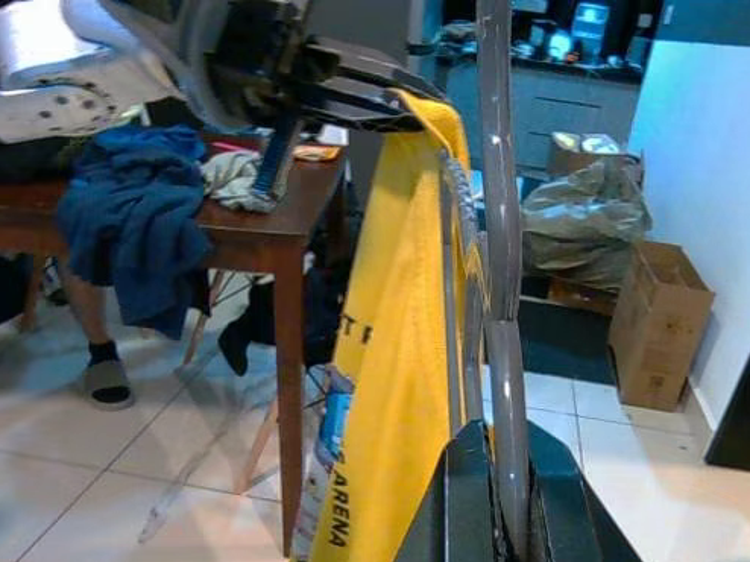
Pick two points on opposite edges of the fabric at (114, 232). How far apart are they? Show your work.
Physical size ≈ 19.3 cm
Edges: (63, 232), (202, 232)
Size in the image = 202 - 63 = 139 px
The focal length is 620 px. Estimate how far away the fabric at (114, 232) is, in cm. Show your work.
Distance from the camera = focal length * physical size / size in the image = 620 * 19.3 / 139 = 86.1 cm
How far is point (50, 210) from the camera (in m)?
0.891
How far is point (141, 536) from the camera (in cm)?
120.6
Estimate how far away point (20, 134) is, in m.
0.298
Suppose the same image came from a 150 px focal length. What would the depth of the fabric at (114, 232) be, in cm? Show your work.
Distance from the camera = focal length * physical size / size in the image = 150 * 19.3 / 139 = 20.8 cm
